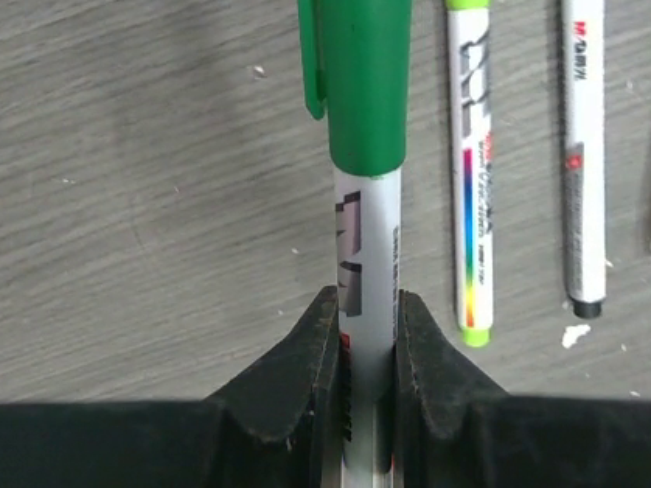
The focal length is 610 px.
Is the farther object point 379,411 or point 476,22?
point 476,22

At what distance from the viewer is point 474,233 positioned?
17.0cm

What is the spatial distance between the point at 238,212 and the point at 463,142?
0.216 ft

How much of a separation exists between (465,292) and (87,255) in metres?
0.110

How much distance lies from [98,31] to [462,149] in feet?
0.319

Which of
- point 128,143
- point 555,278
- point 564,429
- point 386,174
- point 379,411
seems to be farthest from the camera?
point 555,278

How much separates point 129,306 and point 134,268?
0.013 meters

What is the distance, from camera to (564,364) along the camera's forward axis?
0.202 m

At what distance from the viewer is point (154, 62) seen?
0.158 metres

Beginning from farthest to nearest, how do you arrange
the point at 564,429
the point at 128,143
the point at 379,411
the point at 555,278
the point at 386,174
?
the point at 555,278 → the point at 128,143 → the point at 379,411 → the point at 386,174 → the point at 564,429

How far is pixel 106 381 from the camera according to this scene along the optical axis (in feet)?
0.649

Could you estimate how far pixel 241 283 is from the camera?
0.606 ft

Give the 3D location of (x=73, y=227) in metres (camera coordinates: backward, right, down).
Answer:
(-0.176, -0.070, -0.005)

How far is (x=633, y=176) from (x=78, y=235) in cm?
16.2

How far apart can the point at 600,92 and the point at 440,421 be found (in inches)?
4.67

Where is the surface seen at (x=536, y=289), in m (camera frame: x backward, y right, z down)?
(-0.189, 0.067, 0.015)

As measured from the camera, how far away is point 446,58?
0.159 metres

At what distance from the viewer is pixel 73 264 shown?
181 millimetres

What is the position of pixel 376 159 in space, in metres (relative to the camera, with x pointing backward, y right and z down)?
(-0.084, 0.007, -0.012)

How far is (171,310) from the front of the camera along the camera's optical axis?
7.39 inches

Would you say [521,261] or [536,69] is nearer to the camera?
[536,69]

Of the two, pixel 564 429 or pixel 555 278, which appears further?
pixel 555 278

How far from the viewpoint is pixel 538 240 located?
0.597ft
